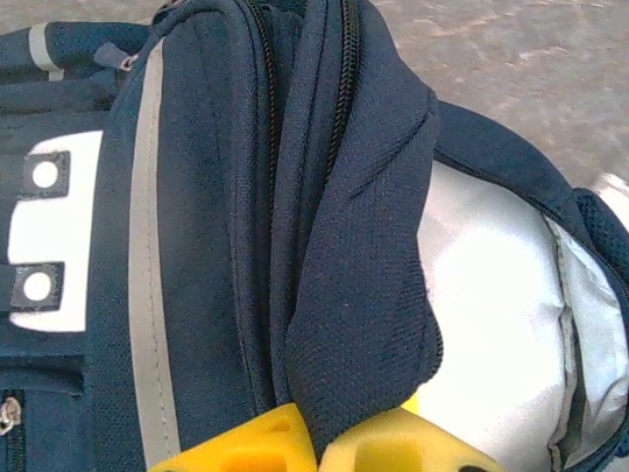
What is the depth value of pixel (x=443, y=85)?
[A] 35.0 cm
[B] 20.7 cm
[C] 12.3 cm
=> [A] 35.0 cm
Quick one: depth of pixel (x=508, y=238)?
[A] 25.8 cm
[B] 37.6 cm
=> [A] 25.8 cm
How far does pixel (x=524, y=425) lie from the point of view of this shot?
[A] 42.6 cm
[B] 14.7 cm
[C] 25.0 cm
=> [C] 25.0 cm
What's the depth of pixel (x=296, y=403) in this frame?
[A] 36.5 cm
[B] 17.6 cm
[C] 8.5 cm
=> [C] 8.5 cm
